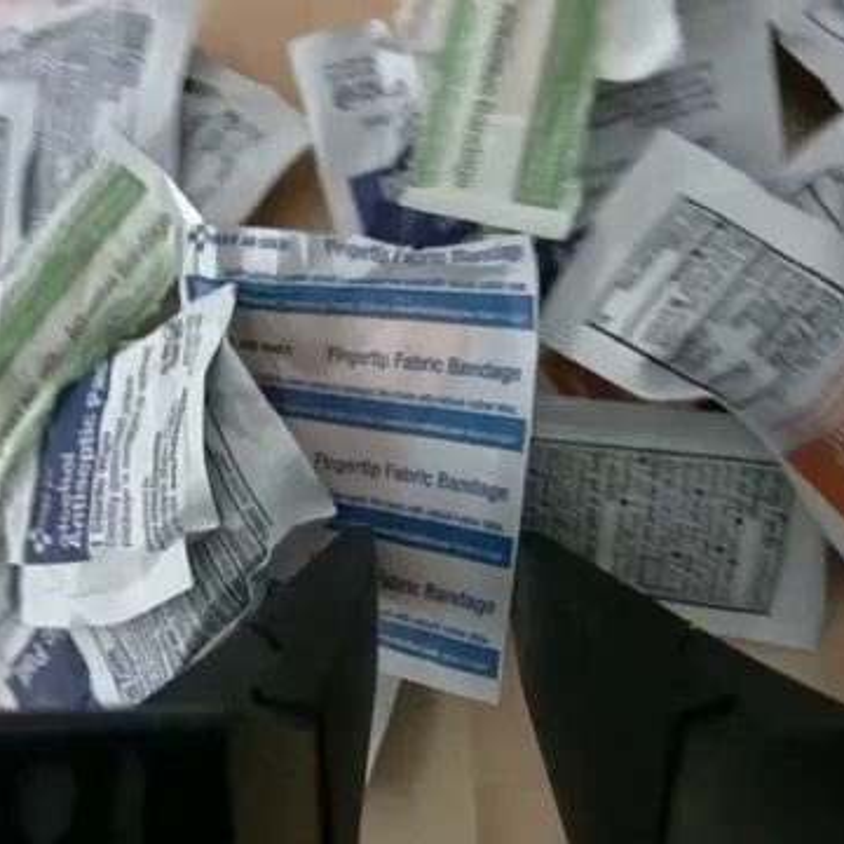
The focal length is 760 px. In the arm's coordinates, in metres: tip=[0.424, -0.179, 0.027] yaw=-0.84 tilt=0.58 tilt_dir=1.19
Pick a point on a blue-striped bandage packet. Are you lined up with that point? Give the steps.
Blue-striped bandage packet: pixel (418, 434)
Spot straight below the gripper: (445, 564)
Error right in the image ≈ 0.000 m
Error up in the image ≈ 0.016 m
Image right, in the arm's axes = (cos(yaw), sin(yaw)) = (cos(-0.84), sin(-0.84)) = (0.667, -0.745)
Image up, in the arm's axes = (-sin(yaw), cos(yaw)) = (0.745, 0.667)
Move = error right × image right + error up × image up = 0.000 × (0.667, -0.745) + 0.016 × (0.745, 0.667) = (0.012, 0.011) m
Goal = tip + move = (0.424, -0.179) + (0.012, 0.011) = (0.436, -0.168) m
Length of the move = √(0.012² + 0.011²) = 0.016 m
Lined up (within 0.02 m)? 0.016 < 0.02, so yes
